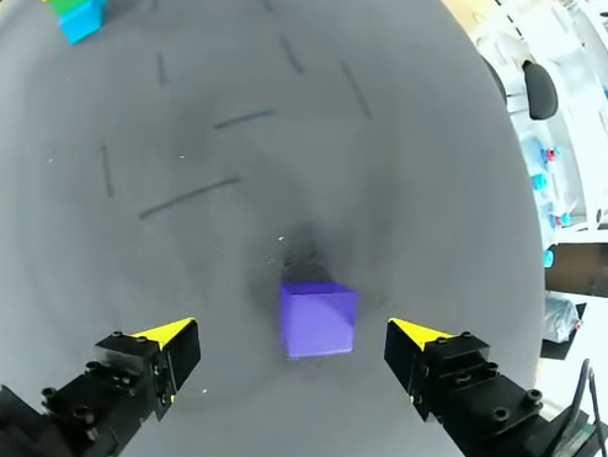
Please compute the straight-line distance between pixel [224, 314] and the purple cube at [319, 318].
5.5 cm
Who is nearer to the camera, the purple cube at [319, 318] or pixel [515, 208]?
The purple cube at [319, 318]
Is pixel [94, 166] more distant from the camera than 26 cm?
No
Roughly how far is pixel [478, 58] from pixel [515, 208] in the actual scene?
15.7 cm
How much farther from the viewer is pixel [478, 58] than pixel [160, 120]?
5.3 cm
